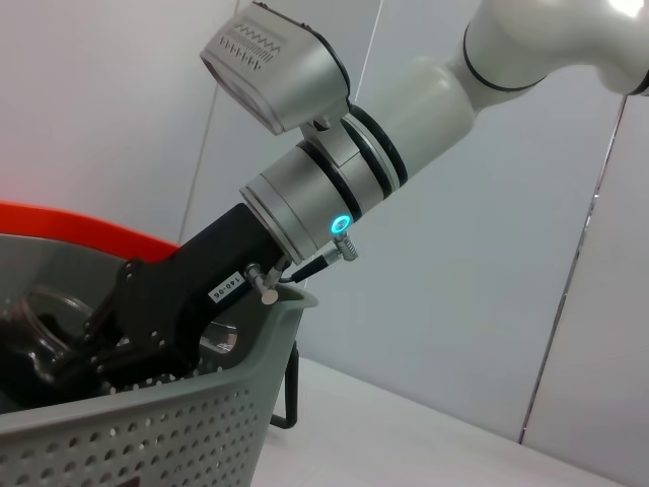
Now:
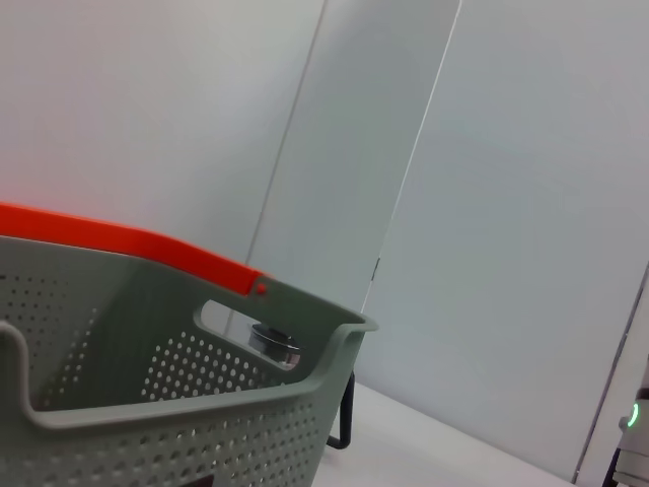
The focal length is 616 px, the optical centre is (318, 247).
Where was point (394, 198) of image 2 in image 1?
hidden
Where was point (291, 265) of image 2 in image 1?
hidden
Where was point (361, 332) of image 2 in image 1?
[299, 309]
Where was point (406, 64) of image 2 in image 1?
[339, 28]
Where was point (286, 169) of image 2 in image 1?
[218, 141]
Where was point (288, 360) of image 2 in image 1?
[226, 341]
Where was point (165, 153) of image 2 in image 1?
[81, 125]
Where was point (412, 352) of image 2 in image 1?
[357, 324]
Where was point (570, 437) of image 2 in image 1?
[514, 399]
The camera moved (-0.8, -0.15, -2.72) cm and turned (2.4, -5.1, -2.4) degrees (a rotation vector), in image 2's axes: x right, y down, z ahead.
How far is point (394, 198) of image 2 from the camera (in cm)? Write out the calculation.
Same point in image 1: hidden, so can't triangulate
Depth ≈ 104.8 cm
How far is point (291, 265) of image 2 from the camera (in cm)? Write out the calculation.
Same point in image 1: hidden, so can't triangulate
Depth ≈ 81.6 cm
